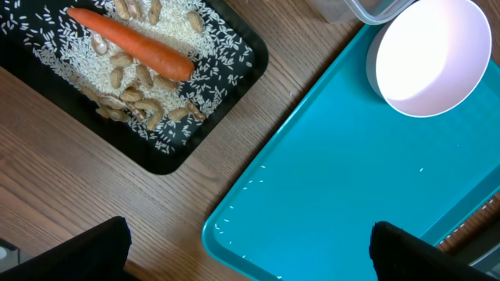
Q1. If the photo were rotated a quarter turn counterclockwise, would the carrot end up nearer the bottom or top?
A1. bottom

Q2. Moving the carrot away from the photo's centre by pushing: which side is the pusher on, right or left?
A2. right

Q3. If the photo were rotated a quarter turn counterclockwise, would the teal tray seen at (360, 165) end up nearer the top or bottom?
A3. top

